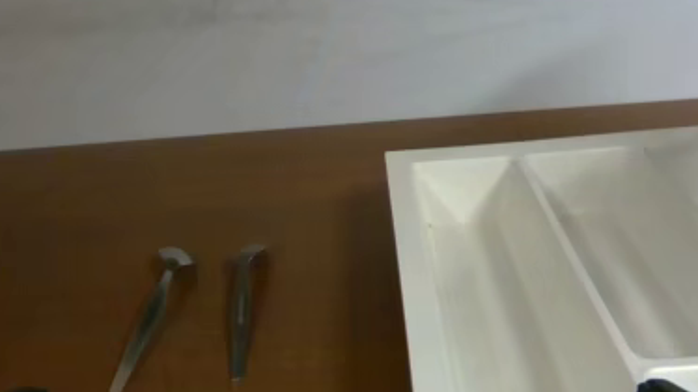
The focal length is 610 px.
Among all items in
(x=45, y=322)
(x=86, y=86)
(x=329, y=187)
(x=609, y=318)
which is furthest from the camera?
(x=86, y=86)

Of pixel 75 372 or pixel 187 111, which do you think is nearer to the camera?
pixel 75 372

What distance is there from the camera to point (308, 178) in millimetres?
539

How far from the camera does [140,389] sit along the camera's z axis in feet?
1.087

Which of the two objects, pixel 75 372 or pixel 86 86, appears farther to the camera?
pixel 86 86

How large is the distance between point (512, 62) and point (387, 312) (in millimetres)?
339

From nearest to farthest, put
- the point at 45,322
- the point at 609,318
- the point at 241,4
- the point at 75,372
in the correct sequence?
the point at 609,318, the point at 75,372, the point at 45,322, the point at 241,4

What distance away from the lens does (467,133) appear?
596mm

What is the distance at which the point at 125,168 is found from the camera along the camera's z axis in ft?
1.929

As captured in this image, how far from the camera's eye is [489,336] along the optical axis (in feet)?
1.148

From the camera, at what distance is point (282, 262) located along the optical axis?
1.406 feet

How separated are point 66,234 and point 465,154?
12.64 inches

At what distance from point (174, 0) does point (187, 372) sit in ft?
1.260

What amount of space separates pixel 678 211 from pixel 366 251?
20.2 cm

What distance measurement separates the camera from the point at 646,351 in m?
0.333

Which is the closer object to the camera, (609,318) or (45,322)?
(609,318)

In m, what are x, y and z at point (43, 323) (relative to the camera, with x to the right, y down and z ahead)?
(-0.198, 0.083, 0.390)

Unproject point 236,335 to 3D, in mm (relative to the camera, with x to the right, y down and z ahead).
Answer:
(-68, 83, 363)

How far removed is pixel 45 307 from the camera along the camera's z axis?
1.324 ft

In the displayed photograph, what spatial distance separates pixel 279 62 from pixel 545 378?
0.409m

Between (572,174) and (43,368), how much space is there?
36.9cm

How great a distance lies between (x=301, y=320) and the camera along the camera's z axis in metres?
0.374

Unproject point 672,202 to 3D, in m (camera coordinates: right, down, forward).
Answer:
(0.201, 0.004, 0.376)
